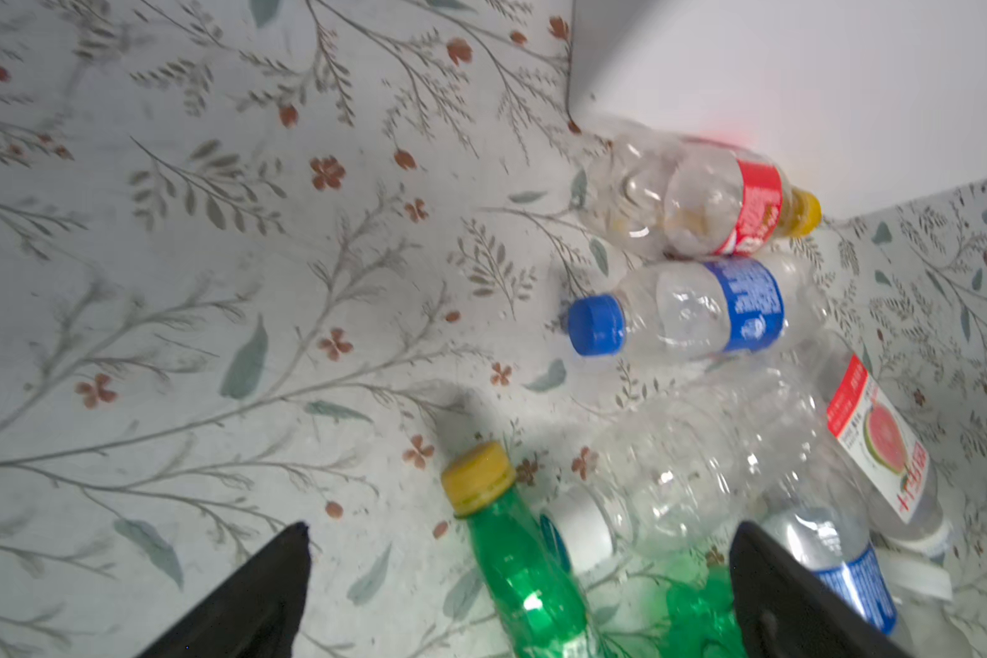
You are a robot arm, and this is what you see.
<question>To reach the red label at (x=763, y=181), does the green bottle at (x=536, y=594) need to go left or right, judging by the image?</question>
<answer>right</answer>
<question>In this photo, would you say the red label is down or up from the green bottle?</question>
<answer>up</answer>
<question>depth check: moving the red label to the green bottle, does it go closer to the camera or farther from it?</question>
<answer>closer</answer>
